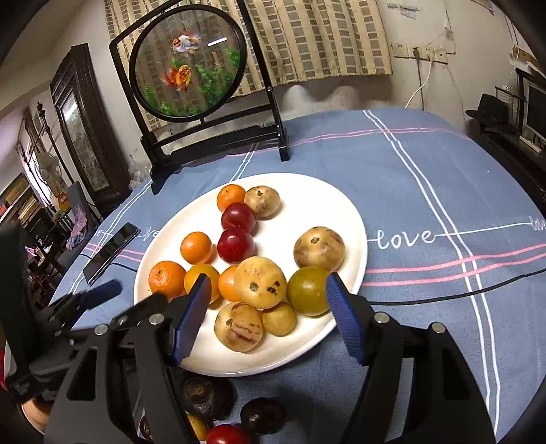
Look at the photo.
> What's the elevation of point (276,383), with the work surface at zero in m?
0.000
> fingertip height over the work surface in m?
0.058
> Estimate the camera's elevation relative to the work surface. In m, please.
0.168
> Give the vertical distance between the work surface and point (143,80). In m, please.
0.273
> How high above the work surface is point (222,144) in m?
0.031
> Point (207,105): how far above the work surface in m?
0.132
